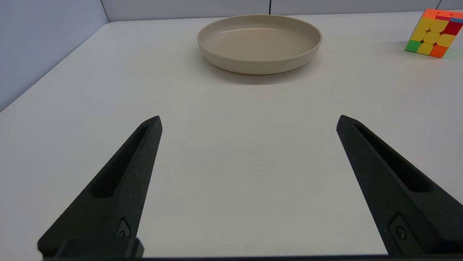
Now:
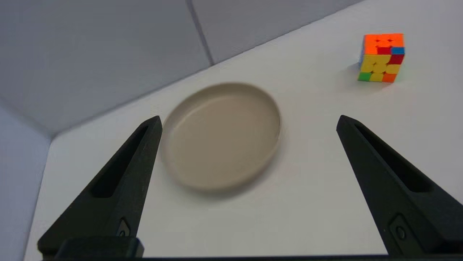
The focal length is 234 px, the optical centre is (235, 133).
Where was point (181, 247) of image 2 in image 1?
[184, 99]
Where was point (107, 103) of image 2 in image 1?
[168, 10]
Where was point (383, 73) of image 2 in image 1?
[434, 44]
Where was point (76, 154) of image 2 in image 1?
[123, 34]
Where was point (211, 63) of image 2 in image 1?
[268, 13]
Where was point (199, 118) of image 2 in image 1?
[243, 36]
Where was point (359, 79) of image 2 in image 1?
[406, 49]
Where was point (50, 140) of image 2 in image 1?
[106, 22]
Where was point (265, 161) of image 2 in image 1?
[292, 63]
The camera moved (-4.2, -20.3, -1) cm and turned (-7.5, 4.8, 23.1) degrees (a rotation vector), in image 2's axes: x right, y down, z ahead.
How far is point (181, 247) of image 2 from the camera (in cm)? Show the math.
Same point in image 1: (184, 99)
Lens distortion: small
Corrected for the turn = (184, 99) rotated by (7.5, -4.8, -23.1) degrees = (146, 95)
Disparity in y = 95 − 247 = -152 px
Pixels from centre = 95 − 133 = -38 px
Depth = (focal length × move down − pixels from centre × move ahead) ÷ disparity = (234 × (-20.3) − (-38) × (-1)) ÷ (-152) = (-4750.2 − 38) ÷ (-152) = -4788.2 ÷ (-152) = 31.5 cm
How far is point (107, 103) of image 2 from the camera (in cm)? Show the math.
Same point in image 1: (168, 10)
Lens distortion: small
Corrected for the turn = (168, 10) rotated by (7.5, -4.8, -23.1) degrees = (86, 9)
Disparity in y = 9 − 103 = -94 px
Pixels from centre = 9 − 133 = -124 px
Depth = (focal length × move down − pixels from centre × move ahead) ÷ disparity = (234 × (-20.3) − (-124) × (-1)) ÷ (-94) = (-4750.2 − 124) ÷ (-94) = -4874.2 ÷ (-94) = 51.9 cm
